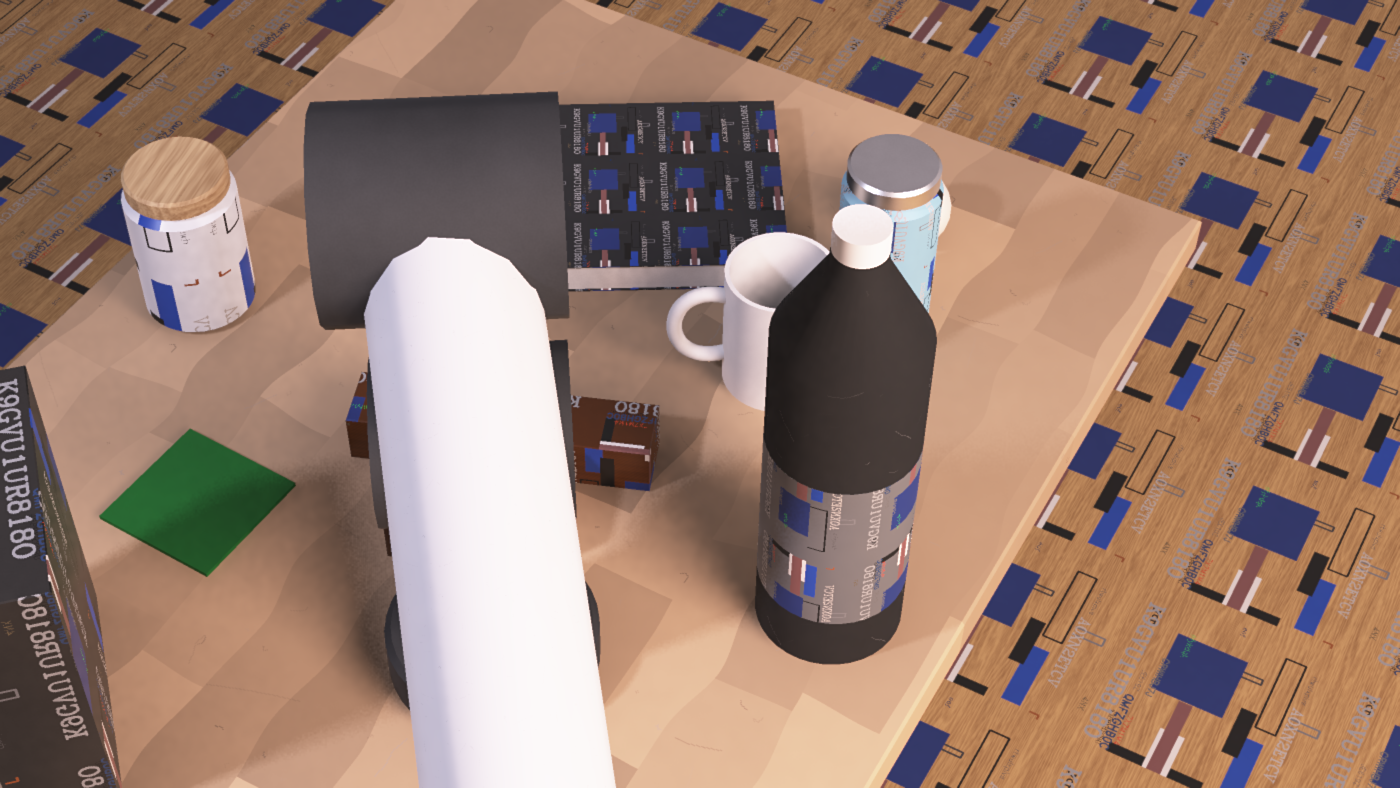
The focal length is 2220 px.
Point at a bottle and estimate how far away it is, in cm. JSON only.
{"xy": [842, 448], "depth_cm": 116.1}
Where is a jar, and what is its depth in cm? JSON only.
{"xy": [187, 234], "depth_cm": 140.8}
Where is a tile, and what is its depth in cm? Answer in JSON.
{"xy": [197, 502], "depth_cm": 137.6}
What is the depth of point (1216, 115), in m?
2.93
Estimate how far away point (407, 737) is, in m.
1.26
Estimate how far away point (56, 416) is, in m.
1.43
